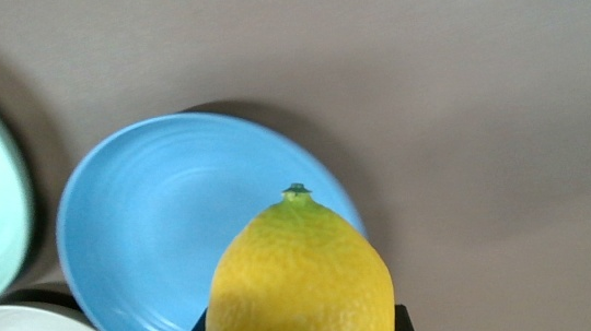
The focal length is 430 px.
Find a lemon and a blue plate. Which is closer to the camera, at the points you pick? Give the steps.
Lemon: at (300, 314), depth ≈ 11.9 cm
Blue plate: at (157, 232), depth ≈ 27.7 cm
Comparison: 11.9 < 27.7
Answer: lemon
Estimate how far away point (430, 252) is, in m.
0.273
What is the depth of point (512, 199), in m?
0.256
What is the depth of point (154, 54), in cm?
25.1
